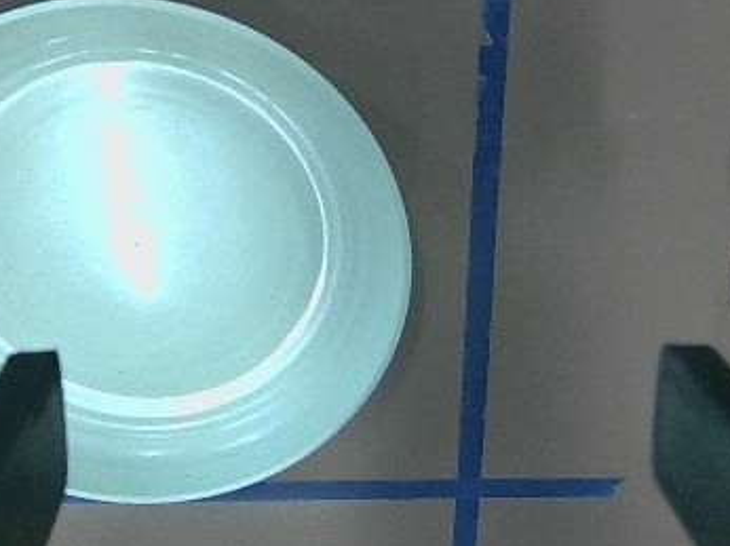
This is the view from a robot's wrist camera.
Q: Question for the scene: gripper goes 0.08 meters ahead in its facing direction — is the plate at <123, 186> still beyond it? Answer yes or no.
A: Yes.
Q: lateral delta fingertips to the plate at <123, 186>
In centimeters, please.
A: Estimate: 7.3 centimeters to the left.
